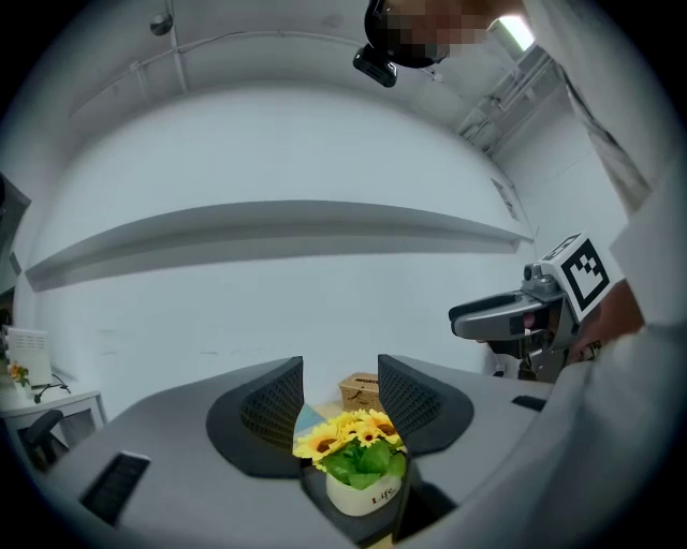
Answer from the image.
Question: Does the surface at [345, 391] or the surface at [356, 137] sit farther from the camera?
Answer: The surface at [356, 137]

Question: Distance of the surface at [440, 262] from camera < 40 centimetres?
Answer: No

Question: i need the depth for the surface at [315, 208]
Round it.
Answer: 58 centimetres

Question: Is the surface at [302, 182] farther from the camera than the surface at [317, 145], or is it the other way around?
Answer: The surface at [317, 145]

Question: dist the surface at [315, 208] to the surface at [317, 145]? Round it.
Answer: 37 centimetres

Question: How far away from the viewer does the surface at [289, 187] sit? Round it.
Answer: 53 centimetres

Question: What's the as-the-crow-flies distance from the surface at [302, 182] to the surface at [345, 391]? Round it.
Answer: 75 centimetres

